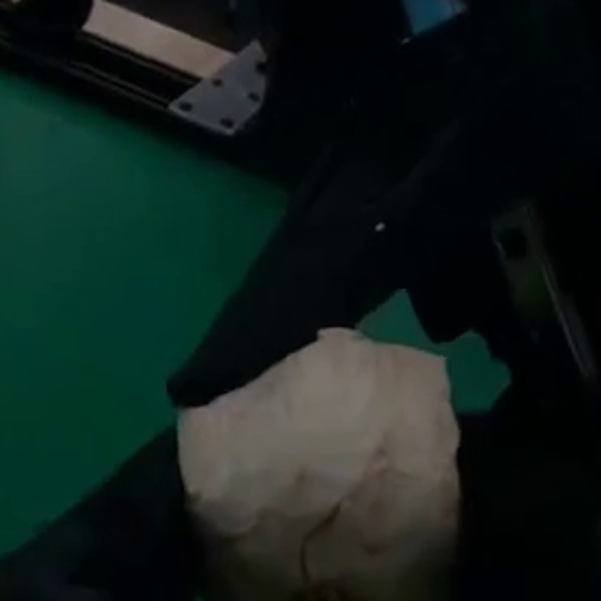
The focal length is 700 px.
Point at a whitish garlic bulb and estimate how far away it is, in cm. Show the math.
Position in the image: (321, 450)
Edge pixels: (194, 515), (455, 467)
Size in the image = sqrt((455 - 194)**2 + (515 - 467)**2) = 265 px
Physical size ~ 3.4 cm
Distance = focal length * physical size / size in the image = 700 * 3.4 / 265 = 9.0 cm
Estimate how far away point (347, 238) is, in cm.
10.6
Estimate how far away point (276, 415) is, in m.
0.09
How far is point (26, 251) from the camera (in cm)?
36.6
